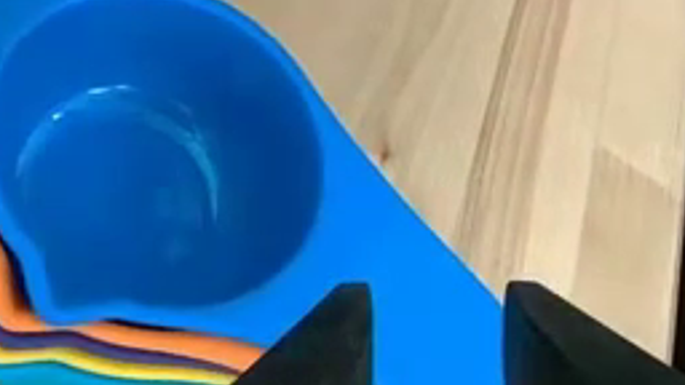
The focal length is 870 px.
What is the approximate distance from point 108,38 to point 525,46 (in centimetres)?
18.3

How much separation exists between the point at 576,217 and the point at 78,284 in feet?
0.624

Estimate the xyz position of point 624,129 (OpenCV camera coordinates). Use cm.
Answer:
(10.8, -2.4, 32.9)

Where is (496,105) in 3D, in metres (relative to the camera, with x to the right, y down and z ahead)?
(0.053, -0.030, 0.299)

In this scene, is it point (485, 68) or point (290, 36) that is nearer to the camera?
point (290, 36)

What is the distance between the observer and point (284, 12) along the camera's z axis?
0.270 metres

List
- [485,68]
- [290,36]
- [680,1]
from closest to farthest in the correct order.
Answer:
[290,36] → [485,68] → [680,1]

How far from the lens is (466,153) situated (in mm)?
285

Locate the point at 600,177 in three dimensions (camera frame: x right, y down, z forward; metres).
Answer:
(0.093, -0.005, 0.312)

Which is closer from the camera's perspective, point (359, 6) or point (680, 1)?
point (359, 6)

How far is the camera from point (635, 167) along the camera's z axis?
1.063ft

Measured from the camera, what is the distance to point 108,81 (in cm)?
18.7

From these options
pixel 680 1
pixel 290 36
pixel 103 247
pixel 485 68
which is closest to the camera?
pixel 103 247

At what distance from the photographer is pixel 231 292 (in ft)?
0.524

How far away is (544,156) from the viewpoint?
0.302 metres

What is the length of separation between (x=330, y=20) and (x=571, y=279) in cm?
11.7

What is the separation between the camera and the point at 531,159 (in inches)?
11.75

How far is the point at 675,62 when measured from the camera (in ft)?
1.185

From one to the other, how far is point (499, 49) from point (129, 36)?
0.543ft

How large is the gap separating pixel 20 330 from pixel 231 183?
6.1 centimetres

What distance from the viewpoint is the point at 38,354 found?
0.149 meters

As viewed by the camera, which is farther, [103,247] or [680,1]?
[680,1]

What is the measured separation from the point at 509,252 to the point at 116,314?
16.0 centimetres
